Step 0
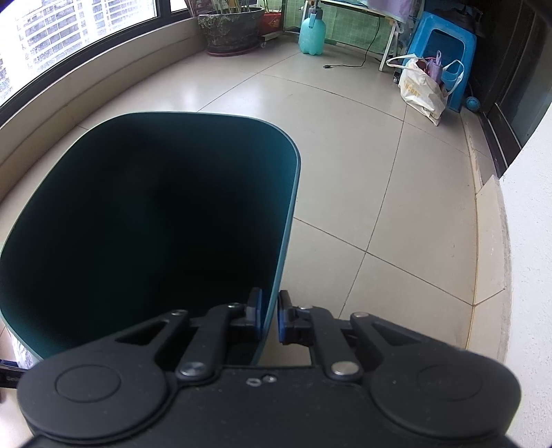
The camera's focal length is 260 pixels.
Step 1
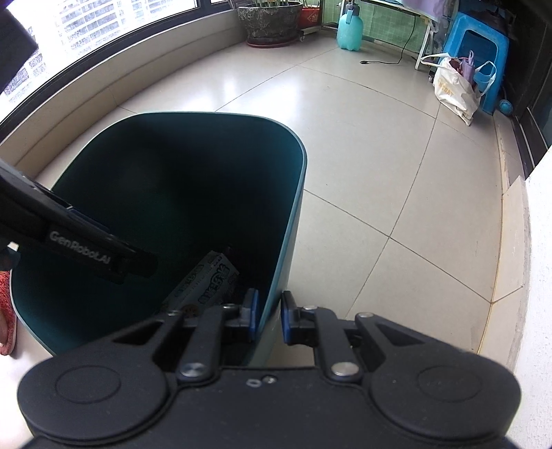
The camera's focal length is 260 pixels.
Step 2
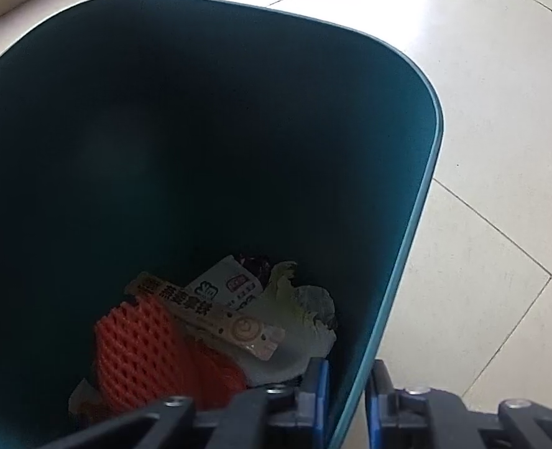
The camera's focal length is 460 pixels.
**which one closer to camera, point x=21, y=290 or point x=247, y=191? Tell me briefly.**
Point x=21, y=290, I think.

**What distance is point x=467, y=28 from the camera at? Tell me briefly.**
Estimated at 72.9cm.

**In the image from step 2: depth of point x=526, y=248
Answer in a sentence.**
It's about 48.4cm away.

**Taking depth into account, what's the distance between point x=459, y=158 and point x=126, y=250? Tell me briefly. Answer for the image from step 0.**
Roughly 100.0cm in a straight line.

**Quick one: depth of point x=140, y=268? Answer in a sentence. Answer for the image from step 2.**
I'd say 37.7cm.

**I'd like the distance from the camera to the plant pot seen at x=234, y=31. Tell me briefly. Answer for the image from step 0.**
Somewhere near 95.6cm.

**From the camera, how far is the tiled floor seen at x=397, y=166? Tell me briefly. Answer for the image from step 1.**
Maybe 59.1cm.

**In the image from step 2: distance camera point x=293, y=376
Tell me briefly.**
Roughly 34.4cm.

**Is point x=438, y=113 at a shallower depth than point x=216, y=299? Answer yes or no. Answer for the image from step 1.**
No.

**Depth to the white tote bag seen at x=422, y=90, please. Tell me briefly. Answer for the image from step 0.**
Estimated at 78.4cm.

